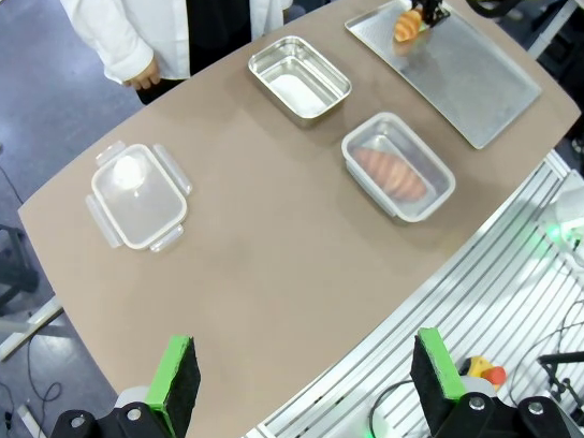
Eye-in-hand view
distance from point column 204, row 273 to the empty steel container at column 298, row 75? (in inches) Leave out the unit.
16.9

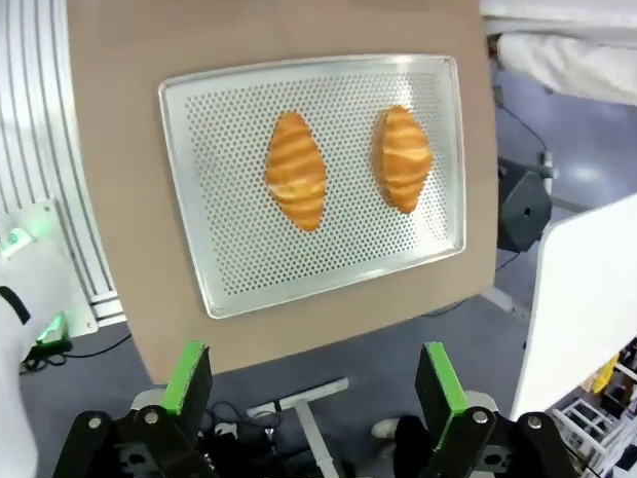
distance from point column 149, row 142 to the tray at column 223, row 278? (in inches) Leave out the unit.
7.7

